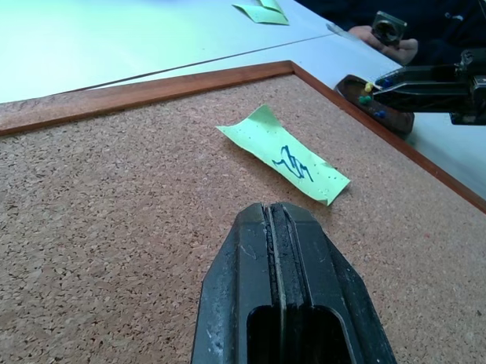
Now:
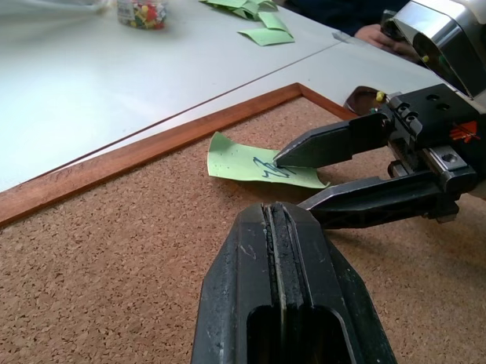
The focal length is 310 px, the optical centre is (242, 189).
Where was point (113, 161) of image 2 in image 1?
[89, 100]
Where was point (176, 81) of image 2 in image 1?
[164, 38]
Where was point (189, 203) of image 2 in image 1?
[169, 155]
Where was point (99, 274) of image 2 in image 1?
[61, 212]
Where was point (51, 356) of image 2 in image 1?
out of view
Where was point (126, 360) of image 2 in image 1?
[84, 304]
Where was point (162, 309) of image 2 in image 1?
[130, 256]
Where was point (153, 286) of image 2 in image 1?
[122, 232]
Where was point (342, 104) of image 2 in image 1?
[332, 88]
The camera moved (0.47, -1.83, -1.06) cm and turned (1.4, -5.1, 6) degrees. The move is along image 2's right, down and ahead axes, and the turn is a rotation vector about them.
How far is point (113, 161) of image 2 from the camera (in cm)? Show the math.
Match in image 1: (89, 100)
Lens distortion: small
Corrected for the turn = (89, 100) rotated by (-1.4, 5.1, -6) degrees = (115, 126)
Parallax in y = 126 − 161 = -35 px
Pixels from centre = 126 − 189 = -63 px
Depth = (focal length × move down − pixels from centre × move ahead) ÷ parallax = (310 × (-1.83) − (-63) × (-1.06)) ÷ (-35) = (-567.3 − 66.78) ÷ (-35) = -634.08 ÷ (-35) = 18.1 cm
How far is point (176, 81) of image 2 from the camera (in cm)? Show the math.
Match in image 1: (164, 38)
Lens distortion: small
Corrected for the turn = (164, 38) rotated by (-1.4, 5.1, -6) degrees = (179, 57)
Parallax in y = 57 − 81 = -24 px
Pixels from centre = 57 − 189 = -132 px
Depth = (focal length × move down − pixels from centre × move ahead) ÷ parallax = (310 × (-1.83) − (-132) × (-1.06)) ÷ (-24) = (-567.3 − 139.92) ÷ (-24) = -707.22 ÷ (-24) = 29.5 cm
